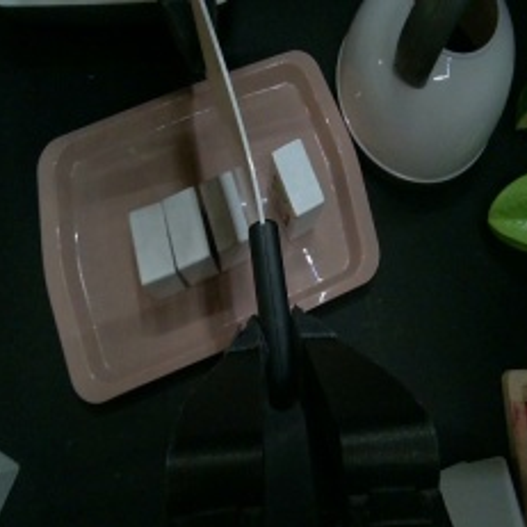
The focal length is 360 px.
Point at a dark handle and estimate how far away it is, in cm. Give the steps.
Position in the image: (425, 46)
Edge pixels: (405, 25), (444, 45)
Span in pixels = sqrt((444 - 405)**2 + (45 - 25)**2) = 44 px
Real span ~ 2.4 cm
Depth = focal length * real span / span in pixels = 360 * 2.4 / 44 = 19.6 cm
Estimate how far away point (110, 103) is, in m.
0.292
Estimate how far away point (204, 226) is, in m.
0.226
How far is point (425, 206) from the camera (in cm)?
28.5
